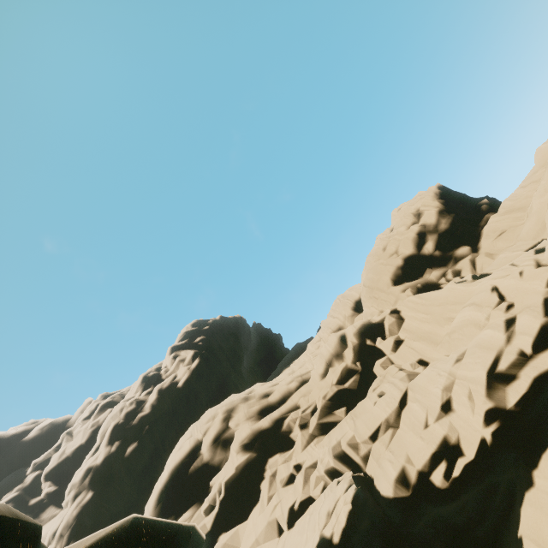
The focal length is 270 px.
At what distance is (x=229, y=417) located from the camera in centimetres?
2505

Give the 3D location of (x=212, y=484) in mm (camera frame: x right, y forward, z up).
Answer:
(-4930, 22062, -16926)

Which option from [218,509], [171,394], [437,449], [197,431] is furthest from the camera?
[171,394]

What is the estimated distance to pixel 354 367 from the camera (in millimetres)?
20344

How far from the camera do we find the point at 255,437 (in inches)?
848

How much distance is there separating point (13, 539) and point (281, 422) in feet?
68.2

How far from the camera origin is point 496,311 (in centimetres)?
1204

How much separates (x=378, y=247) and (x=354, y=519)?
75.0ft

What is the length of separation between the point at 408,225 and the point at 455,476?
70.8 feet

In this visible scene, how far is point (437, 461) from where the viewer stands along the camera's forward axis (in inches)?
433

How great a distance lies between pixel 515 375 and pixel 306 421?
13967 mm

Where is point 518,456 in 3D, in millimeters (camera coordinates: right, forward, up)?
(9061, 10156, -6776)

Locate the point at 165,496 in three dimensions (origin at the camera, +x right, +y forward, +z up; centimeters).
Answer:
(-930, 2353, -1908)

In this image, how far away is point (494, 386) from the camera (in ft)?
32.5

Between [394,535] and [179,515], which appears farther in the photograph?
[179,515]

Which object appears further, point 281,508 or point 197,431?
point 197,431

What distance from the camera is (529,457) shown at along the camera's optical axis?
9766mm

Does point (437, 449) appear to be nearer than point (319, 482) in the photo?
Yes

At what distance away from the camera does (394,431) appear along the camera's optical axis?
13578 mm

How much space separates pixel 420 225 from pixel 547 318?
57.3 feet

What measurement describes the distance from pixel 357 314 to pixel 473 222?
15.8 meters

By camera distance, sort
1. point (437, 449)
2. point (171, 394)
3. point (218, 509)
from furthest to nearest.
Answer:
1. point (171, 394)
2. point (218, 509)
3. point (437, 449)

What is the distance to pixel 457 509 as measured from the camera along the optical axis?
11320 millimetres
